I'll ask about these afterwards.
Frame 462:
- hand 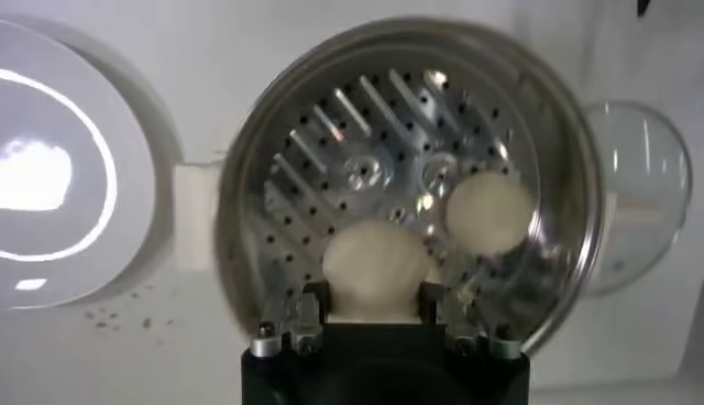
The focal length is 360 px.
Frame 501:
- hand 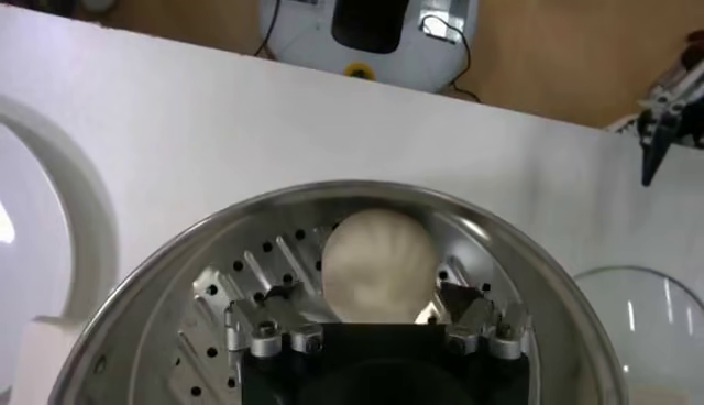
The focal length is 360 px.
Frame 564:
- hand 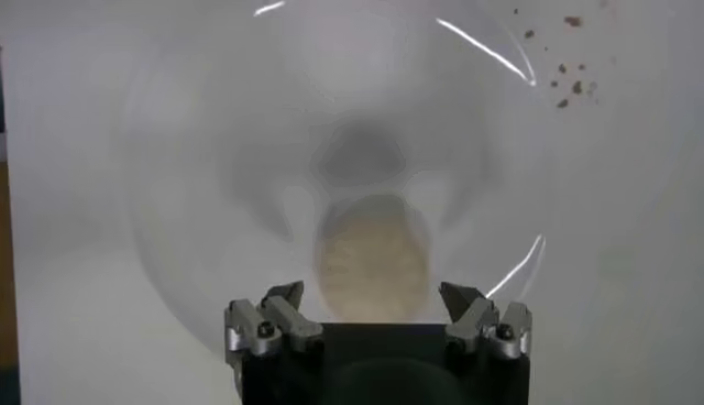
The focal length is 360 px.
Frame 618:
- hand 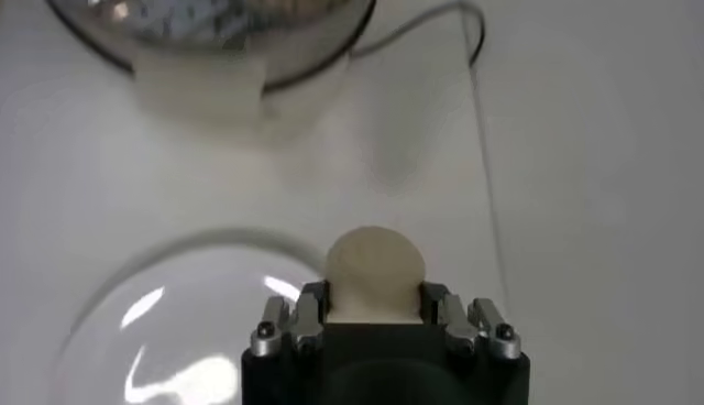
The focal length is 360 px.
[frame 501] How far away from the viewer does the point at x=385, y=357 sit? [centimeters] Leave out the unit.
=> 14
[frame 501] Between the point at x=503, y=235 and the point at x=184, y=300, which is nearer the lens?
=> point at x=503, y=235
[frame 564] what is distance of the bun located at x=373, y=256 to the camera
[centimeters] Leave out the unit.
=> 28
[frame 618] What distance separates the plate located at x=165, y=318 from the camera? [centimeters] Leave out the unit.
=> 38
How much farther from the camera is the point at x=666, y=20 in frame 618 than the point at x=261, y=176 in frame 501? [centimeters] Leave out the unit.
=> 25
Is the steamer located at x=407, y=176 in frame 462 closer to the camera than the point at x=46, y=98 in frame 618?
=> yes
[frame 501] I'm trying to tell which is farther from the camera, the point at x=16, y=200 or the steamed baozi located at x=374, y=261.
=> point at x=16, y=200
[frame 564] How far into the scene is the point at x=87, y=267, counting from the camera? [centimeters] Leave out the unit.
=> 26
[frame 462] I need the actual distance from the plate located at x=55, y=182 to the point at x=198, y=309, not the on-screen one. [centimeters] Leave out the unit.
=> 23
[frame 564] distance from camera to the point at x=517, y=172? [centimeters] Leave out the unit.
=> 29
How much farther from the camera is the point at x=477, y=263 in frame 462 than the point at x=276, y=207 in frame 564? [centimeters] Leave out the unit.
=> 8
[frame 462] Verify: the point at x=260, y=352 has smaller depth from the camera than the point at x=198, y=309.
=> yes
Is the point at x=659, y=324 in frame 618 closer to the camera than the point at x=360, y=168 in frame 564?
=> no
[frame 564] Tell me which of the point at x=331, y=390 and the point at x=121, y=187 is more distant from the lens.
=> point at x=121, y=187
